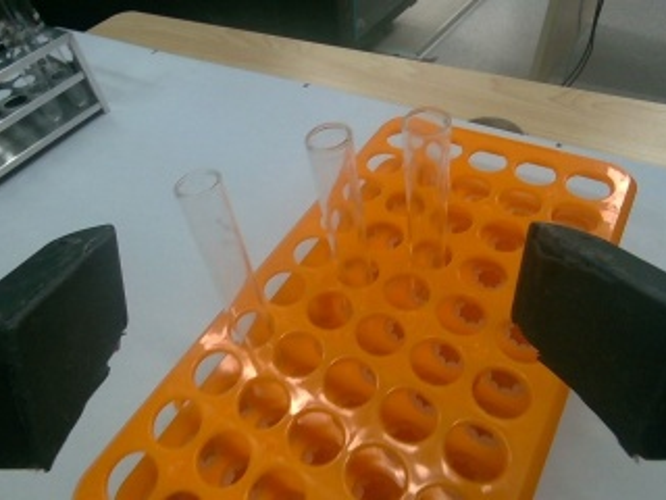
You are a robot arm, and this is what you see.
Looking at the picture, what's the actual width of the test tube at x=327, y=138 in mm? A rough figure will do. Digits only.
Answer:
15
